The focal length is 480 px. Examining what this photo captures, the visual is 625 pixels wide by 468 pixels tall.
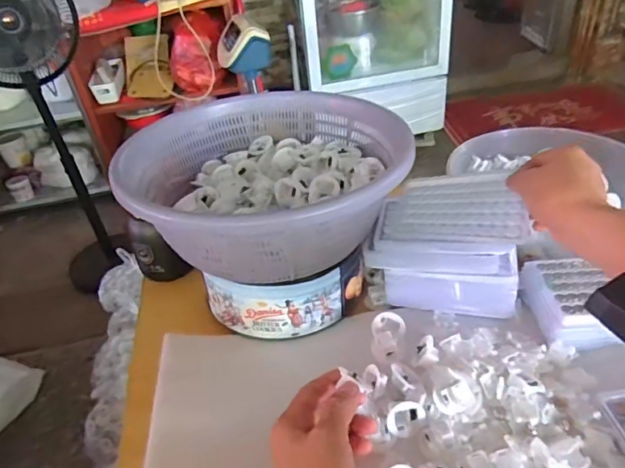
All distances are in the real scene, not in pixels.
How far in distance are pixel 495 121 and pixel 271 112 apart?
2007 mm

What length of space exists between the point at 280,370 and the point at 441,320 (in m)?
0.17

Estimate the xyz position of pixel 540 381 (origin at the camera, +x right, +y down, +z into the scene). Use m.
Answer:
(0.202, 0.131, 0.430)

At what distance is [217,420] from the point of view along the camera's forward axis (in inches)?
17.28

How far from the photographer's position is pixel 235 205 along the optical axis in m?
0.56

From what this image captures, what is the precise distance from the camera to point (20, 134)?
6.716 ft

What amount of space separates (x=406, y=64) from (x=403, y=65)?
11 millimetres

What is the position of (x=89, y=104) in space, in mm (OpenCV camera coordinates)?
(-851, -496, 1847)

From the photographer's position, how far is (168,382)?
43.7 centimetres

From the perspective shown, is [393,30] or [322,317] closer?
[322,317]

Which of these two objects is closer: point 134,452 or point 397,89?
point 134,452

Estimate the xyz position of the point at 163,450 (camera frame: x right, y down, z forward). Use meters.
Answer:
(-0.122, 0.178, 0.393)

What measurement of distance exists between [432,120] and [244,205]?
6.178 feet

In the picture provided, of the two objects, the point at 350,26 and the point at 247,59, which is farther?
the point at 350,26

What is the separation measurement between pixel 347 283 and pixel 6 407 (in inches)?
47.59

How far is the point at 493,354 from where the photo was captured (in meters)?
0.46

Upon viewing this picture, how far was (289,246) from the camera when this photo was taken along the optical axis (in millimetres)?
445

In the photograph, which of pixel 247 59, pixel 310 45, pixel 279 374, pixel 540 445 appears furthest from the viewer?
pixel 310 45

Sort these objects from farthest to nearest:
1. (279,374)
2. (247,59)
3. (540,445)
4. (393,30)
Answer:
(393,30)
(247,59)
(279,374)
(540,445)

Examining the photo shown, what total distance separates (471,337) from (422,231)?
0.11 meters

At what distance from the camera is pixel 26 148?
204.5cm

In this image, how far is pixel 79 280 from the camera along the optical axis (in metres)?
1.61

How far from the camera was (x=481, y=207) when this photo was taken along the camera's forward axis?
48.5 cm
